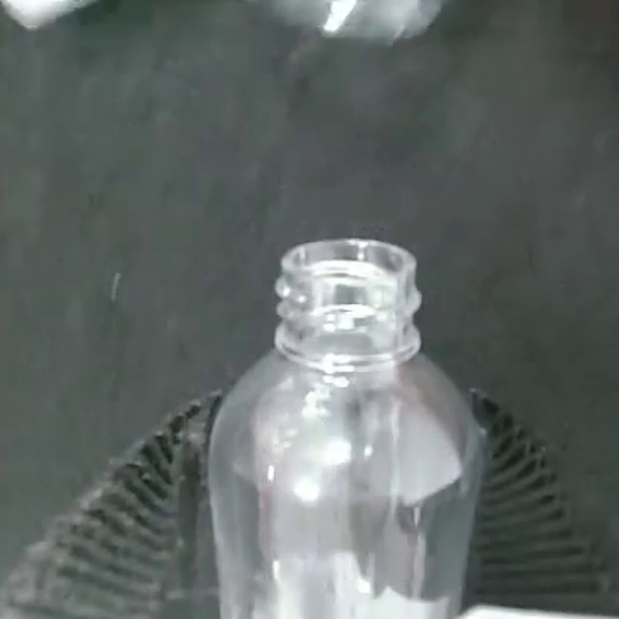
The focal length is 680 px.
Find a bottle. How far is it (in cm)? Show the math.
Pixel: (375, 8)
Endpoints: (270, 9), (440, 9)
Apparent span = 440 − 270 = 170 px
Real span ≈ 3.7 cm
Distance = focal length × real span / apparent span = 680 × 3.7 / 170 = 14.8 cm
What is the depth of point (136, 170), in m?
0.15
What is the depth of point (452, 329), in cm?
16.0
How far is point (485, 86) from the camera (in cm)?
15.1
